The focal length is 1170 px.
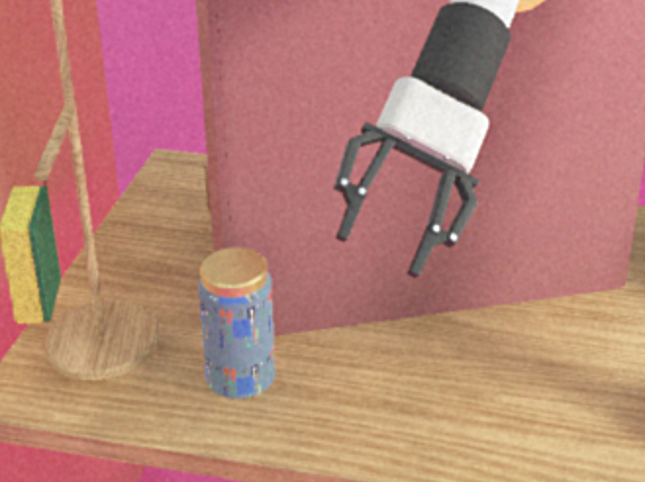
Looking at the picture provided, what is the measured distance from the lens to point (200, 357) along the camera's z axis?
128.1 cm

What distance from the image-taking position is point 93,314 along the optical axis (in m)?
1.323

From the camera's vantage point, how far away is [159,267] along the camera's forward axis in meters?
1.415

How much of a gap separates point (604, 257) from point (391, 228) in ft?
0.869

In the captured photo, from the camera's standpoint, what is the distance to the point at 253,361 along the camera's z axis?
119.7cm

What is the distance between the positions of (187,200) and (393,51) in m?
0.487

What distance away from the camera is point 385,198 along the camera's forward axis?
1.230 m

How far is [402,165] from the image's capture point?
3.971 ft

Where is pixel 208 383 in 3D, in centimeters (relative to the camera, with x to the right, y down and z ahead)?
(-11.7, 14.5, 123.2)

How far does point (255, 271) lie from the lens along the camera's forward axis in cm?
116.0

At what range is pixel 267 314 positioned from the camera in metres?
1.182

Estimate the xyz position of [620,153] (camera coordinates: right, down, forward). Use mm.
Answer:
(324, -94, 1253)

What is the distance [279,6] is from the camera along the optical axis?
108.4cm

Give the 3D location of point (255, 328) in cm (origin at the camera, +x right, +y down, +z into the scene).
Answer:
(-6.6, 8.6, 117.5)
